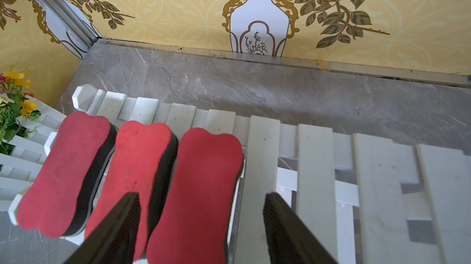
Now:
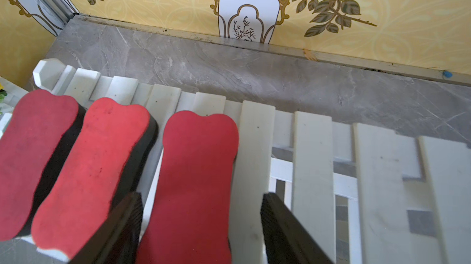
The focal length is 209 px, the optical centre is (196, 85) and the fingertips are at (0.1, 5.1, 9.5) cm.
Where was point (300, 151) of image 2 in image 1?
[303, 160]
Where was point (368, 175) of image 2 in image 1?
[368, 182]
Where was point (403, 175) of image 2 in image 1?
[401, 181]
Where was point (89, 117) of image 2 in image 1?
[121, 139]
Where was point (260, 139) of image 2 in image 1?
[267, 150]
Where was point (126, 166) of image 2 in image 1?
[156, 176]
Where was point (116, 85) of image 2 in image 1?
[139, 105]
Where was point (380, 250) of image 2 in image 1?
[379, 250]
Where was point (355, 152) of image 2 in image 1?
[355, 161]
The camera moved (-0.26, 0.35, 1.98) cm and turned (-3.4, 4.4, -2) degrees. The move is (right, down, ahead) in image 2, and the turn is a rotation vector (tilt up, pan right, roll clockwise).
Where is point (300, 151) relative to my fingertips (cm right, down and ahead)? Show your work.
Same point in image 1: (303, 160)
Lens distortion: small
Corrected for the turn = (303, 160) rotated by (3.4, -4.4, 2) degrees = (279, 147)
Parallax in x = 279 − 300 = -21 px
Pixels from centre = 279 − 196 = 83 px
Depth = (focal length × move right − pixels from centre × move ahead) / parallax = (209 × (-0.26) − 83 × 1.98) / (-21) = (-54.34 − 164.34) / (-21) = -218.68 / (-21) = 10.4 cm
Right of the camera ≈ 5.2 cm
Down from the camera ≈ 3.1 cm
From the fingertips = (right, down, depth) − fingertips = (5.2, 3.1, 10.4) − (0.1, 5.1, 9.5) = (5.1, -2.0, 0.9) cm
If I closed now, would that point be between the fingertips? no
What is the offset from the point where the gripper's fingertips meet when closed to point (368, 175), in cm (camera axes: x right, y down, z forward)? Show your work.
Same point in image 1: (368, 182)
Lens distortion: small
Corrected for the turn = (368, 182) rotated by (3.4, -4.4, 2) degrees = (336, 168)
Parallax in x = 336 − 368 = -32 px
Pixels from centre = 336 − 196 = 140 px
Depth = (focal length × move right − pixels from centre × move ahead) / parallax = (209 × (-0.26) − 140 × 1.98) / (-32) = (-54.34 − 277.2) / (-32) = -331.54 / (-32) = 10.4 cm
Right of the camera ≈ 8.6 cm
Down from the camera ≈ 4.2 cm
From the fingertips = (right, down, depth) − fingertips = (8.6, 4.2, 10.4) − (0.1, 5.1, 9.5) = (8.5, -0.9, 0.9) cm
If I closed now, would that point be between the fingertips? no
